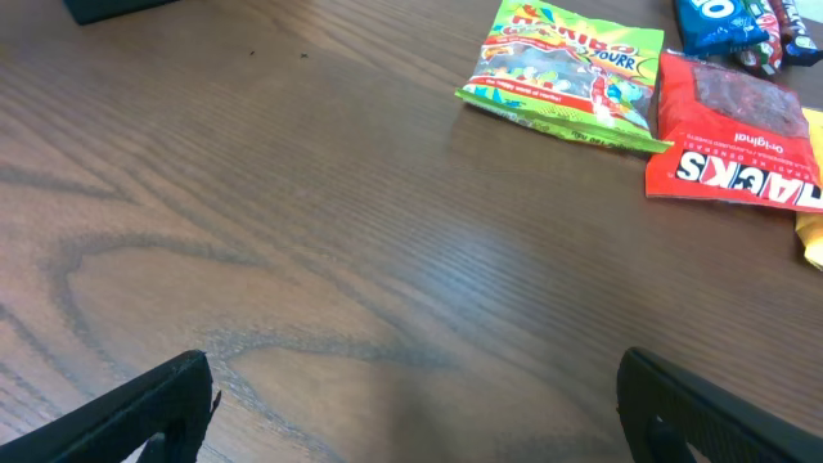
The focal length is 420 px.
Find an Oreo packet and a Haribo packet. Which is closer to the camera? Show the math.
Oreo packet: at (722, 31), depth ≈ 34.9 cm
Haribo packet: at (563, 76), depth ≈ 29.4 cm
Compare the depths: 29.4 < 34.9
Answer: Haribo packet
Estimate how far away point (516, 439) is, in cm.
18.4
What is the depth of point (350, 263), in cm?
22.3
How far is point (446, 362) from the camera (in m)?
0.20
